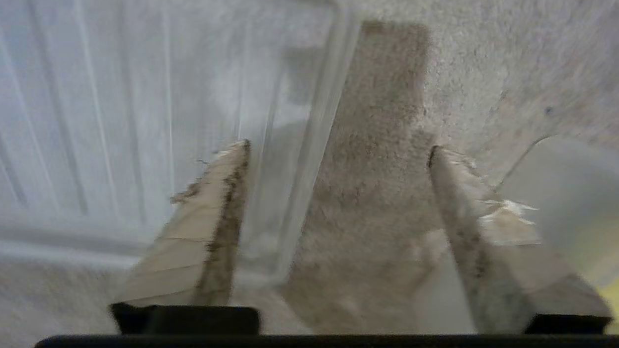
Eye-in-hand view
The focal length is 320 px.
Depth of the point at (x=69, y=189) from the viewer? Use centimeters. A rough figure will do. 18 centimeters
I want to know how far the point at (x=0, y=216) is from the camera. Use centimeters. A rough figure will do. 19 centimeters
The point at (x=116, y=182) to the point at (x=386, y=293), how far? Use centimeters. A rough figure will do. 19 centimeters
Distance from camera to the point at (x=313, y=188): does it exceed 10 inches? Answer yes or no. no
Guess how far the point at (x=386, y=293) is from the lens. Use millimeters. 233 millimeters
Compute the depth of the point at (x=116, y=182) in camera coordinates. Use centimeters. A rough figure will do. 18 centimeters
